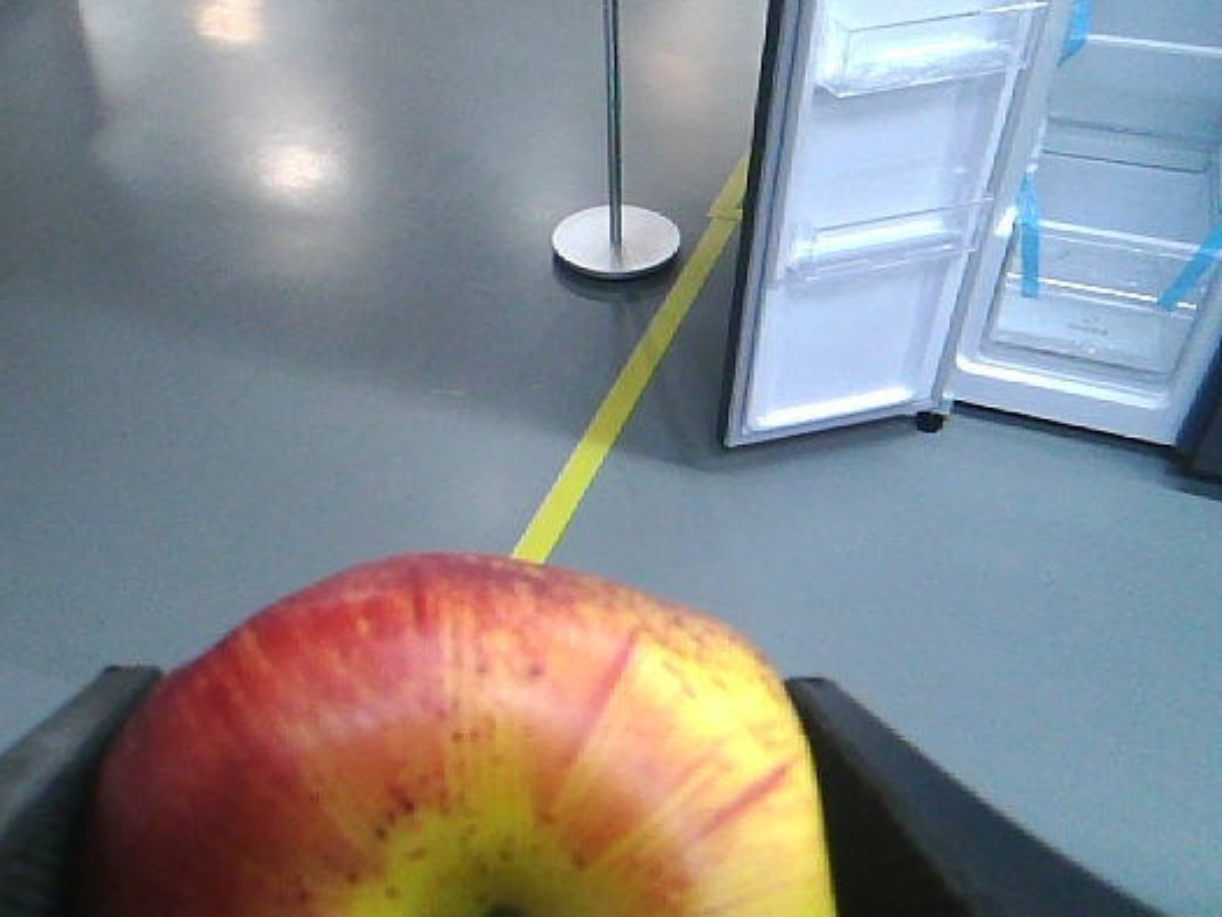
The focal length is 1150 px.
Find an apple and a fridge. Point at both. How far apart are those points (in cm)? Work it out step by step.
Apple: pixel (473, 808), depth: about 9.0 cm
Fridge: pixel (981, 212), depth: about 165.9 cm
Gap across the image: about 82.9 cm
Depth gap = 165.9 - 9.0 = 156.9 cm
Distance = sqrt(gap across the image^2 + depth gap^2) = sqrt(82.9^2 + 156.9^2) = 177.5 cm
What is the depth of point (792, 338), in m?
1.751
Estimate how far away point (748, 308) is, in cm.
169.6
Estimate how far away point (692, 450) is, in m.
1.960
